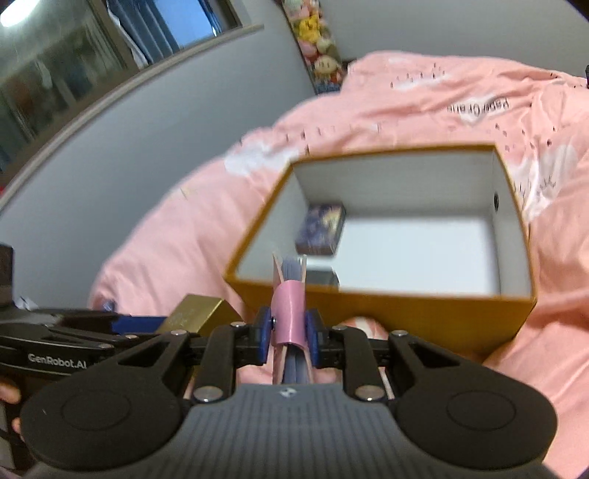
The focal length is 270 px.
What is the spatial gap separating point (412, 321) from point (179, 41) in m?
1.927

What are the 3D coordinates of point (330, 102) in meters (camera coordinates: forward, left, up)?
(0.685, -0.111, 0.401)

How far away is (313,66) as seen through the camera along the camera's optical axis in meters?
1.669

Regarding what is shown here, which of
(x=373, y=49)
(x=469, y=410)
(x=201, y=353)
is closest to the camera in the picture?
(x=469, y=410)

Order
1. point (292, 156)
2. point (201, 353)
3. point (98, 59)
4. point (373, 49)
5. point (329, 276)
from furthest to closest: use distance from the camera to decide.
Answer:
point (373, 49)
point (98, 59)
point (292, 156)
point (329, 276)
point (201, 353)

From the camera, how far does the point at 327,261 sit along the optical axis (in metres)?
0.390

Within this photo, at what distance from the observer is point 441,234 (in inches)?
13.14

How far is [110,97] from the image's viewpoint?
0.844 m

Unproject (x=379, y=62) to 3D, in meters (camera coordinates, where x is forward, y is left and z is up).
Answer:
(0.830, -0.335, 0.695)

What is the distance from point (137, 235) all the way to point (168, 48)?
5.455 ft

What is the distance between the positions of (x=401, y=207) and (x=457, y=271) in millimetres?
133

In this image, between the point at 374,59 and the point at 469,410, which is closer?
the point at 469,410

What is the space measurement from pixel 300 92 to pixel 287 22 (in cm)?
56.8

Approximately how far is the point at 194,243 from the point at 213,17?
5.894 feet

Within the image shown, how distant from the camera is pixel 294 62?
162.6cm

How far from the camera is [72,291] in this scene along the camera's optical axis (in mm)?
886

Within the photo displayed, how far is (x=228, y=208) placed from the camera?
1.261 ft

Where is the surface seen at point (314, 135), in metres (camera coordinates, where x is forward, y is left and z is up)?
(0.549, -0.050, 0.236)

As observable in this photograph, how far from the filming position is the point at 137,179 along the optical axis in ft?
3.465

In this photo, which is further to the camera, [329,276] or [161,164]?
[161,164]

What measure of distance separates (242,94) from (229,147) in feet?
1.090

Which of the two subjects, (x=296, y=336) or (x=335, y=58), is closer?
(x=296, y=336)

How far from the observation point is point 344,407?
0.049 m
